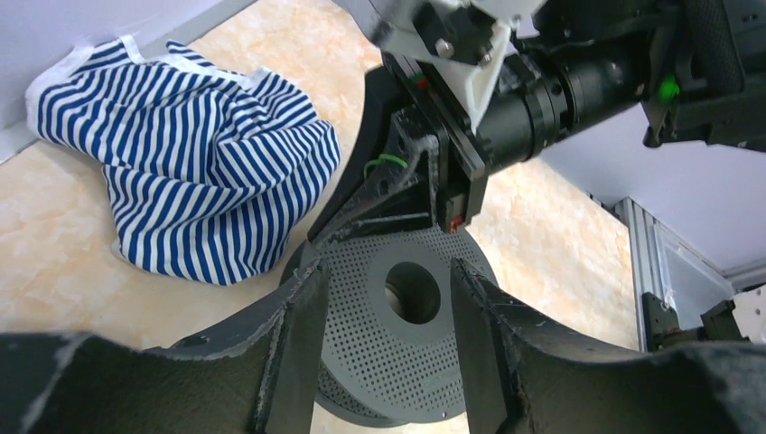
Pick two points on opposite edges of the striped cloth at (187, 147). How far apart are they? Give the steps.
Real span ≈ 20.5 cm
Opposite edges: (110, 203), (285, 79)
Apparent span = √((285 - 110)² + (203 - 79)²) = 214 px
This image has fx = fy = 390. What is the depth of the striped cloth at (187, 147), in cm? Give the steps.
Distance = focal length × real span / apparent span = 390 × 20.5 / 214 = 37.4 cm
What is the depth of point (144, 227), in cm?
28.2
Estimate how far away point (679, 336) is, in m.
0.551
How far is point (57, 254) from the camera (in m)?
0.276
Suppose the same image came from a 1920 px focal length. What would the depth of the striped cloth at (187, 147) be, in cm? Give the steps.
Distance = focal length × real span / apparent span = 1920 × 20.5 / 214 = 183.9 cm
